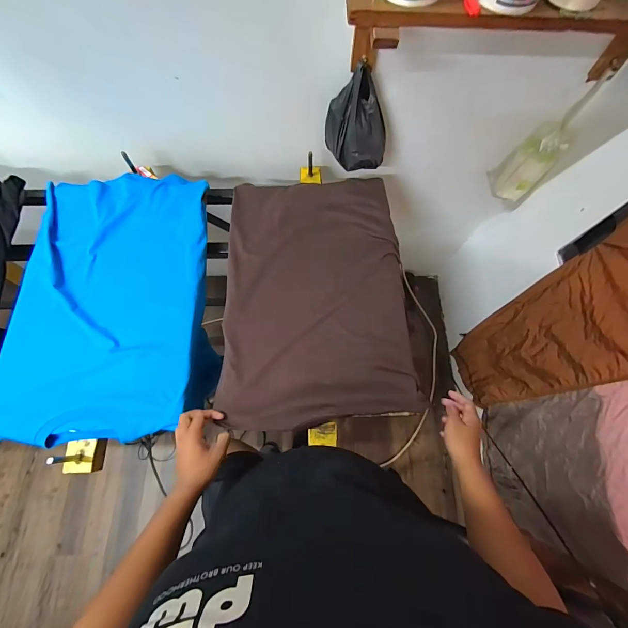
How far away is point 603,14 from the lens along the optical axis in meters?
0.467

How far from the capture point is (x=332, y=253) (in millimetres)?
755

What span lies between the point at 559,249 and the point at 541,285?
109mm

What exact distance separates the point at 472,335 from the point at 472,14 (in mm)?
1022

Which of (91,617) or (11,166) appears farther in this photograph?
(11,166)

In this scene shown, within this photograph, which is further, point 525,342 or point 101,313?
point 525,342

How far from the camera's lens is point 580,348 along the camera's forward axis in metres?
0.804

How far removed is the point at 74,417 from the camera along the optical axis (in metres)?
0.634

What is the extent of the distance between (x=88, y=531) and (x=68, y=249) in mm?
1197

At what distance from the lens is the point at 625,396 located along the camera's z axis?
2.258 feet

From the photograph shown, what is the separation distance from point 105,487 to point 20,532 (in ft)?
1.085

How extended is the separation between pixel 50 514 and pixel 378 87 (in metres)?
1.909

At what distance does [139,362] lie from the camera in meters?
0.683

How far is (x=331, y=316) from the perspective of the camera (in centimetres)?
71.0

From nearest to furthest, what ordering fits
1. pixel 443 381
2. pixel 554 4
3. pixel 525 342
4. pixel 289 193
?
1. pixel 554 4
2. pixel 289 193
3. pixel 525 342
4. pixel 443 381

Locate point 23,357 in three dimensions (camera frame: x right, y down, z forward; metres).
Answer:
(-0.597, 0.090, 0.652)

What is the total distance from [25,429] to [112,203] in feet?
1.829

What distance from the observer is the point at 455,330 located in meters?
1.474

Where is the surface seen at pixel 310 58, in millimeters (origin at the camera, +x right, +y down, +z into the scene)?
(-11, -842, 1043)

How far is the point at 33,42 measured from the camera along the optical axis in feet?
2.635

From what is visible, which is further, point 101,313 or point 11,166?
point 11,166

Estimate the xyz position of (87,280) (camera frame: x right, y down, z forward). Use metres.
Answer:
(-0.530, -0.079, 0.741)

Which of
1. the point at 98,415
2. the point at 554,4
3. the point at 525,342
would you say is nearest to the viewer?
the point at 554,4
